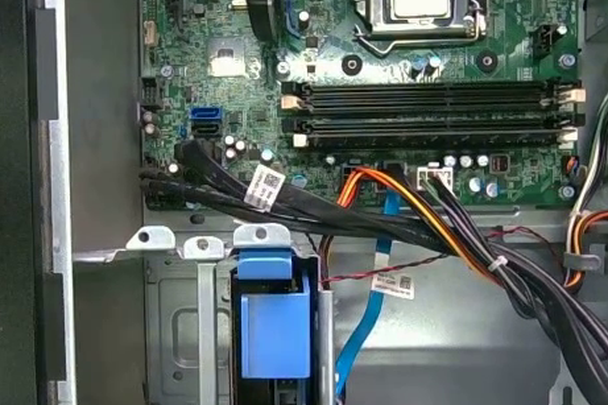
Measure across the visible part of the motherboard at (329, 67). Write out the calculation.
Real size ≈ 24.5 cm
Edges: (143, 67), (578, 67)
Apparent size = 578 − 143 = 435 px
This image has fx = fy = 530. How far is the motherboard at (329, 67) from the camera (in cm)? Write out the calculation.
Depth = focal length × real size / apparent size = 530 × 24.5 / 435 = 29.9 cm
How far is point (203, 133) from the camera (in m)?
0.296
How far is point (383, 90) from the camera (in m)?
0.289
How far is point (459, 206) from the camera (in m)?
0.249
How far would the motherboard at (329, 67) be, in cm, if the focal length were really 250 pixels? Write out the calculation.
Depth = focal length × real size / apparent size = 250 × 24.5 / 435 = 14.1 cm
